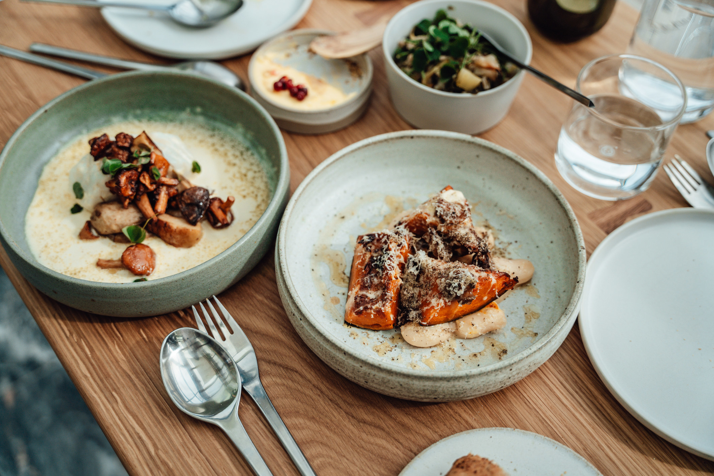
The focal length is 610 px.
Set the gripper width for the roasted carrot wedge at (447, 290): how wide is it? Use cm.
About 4 cm
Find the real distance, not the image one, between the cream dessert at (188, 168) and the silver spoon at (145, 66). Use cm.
About 14 cm
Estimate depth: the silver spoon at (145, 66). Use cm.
About 54 cm
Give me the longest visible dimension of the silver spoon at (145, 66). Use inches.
About 7 in
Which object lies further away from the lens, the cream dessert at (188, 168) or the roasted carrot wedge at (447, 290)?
The cream dessert
